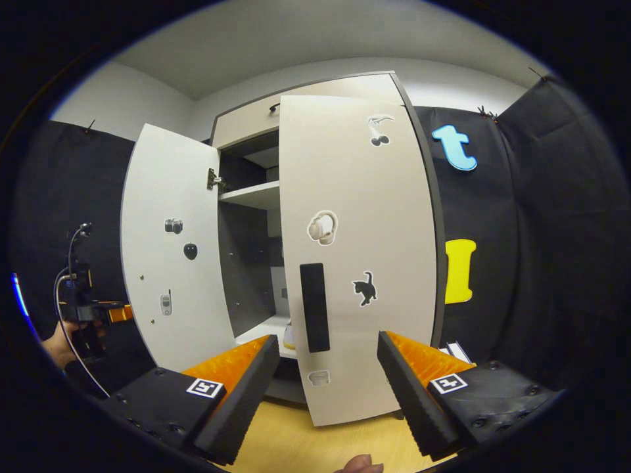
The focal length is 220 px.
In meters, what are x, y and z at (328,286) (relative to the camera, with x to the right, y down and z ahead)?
(0.021, 0.093, 0.334)

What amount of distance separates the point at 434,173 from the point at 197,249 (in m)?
0.521

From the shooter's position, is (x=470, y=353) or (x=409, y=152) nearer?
(x=409, y=152)

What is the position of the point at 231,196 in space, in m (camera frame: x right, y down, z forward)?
(-0.219, -0.119, 0.508)

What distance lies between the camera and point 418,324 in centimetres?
32.3

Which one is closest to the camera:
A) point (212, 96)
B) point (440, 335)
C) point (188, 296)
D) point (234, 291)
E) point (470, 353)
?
point (440, 335)

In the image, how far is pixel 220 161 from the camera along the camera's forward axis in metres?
0.500

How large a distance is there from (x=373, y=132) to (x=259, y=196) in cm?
34.0

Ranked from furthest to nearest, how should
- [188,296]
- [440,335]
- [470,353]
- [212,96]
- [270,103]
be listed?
[212,96], [470,353], [270,103], [188,296], [440,335]

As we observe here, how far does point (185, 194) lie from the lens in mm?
396

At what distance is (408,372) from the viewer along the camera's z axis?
0.254 feet

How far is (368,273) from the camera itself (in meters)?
0.333

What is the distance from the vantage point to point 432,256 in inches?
12.79

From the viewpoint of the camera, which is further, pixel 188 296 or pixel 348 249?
pixel 188 296

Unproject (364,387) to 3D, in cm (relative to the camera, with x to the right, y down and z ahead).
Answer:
(10.0, 36.1, 32.8)

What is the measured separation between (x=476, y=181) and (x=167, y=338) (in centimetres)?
122.6

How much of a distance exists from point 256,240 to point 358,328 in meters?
0.474

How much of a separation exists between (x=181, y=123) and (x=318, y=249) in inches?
73.10

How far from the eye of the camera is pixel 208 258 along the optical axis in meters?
0.456

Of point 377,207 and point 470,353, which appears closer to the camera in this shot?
point 377,207

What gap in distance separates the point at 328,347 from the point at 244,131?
583 mm

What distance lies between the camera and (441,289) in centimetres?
32.0

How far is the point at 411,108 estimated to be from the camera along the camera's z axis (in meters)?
0.344
